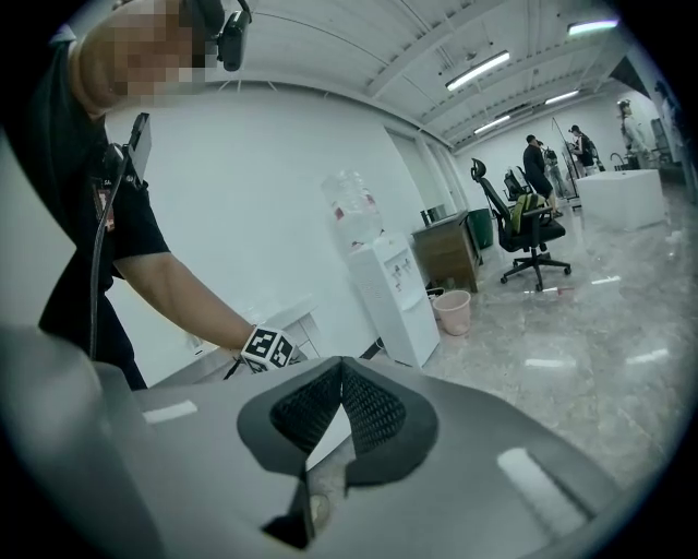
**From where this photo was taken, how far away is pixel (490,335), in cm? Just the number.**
86.2

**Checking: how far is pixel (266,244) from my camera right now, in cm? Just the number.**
96.4

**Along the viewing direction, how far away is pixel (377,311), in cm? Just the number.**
102.9

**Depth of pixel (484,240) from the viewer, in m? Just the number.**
2.288

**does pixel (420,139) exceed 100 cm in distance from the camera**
Yes.

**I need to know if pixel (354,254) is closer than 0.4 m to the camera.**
No.

